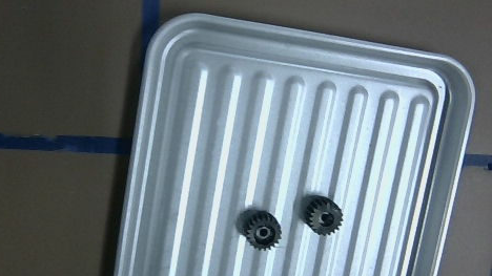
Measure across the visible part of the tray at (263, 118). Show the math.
Physical size ~ 19.9 cm
Edges: (127, 195), (443, 240)
Size in pixels = sqrt((443 - 127)**2 + (240 - 195)**2) = 319 px
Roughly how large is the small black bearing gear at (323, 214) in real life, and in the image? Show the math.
Physical size ~ 2.3 cm
Edges: (323, 196), (323, 234)
Size in pixels = 234 - 196 = 38 px
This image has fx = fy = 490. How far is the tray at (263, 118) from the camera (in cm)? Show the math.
Distance = focal length * physical size / size in pixels = 490 * 19.9 / 319 = 30.6 cm
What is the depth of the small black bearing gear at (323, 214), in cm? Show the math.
Distance = focal length * physical size / size in pixels = 490 * 2.3 / 38 = 29.7 cm
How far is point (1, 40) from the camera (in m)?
0.27
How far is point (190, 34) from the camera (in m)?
0.28
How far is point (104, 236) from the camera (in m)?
0.30
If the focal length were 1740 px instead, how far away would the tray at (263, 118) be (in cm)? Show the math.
Distance = focal length * physical size / size in pixels = 1740 * 19.9 / 319 = 108.5 cm
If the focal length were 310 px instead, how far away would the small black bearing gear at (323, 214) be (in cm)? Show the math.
Distance = focal length * physical size / size in pixels = 310 * 2.3 / 38 = 18.8 cm
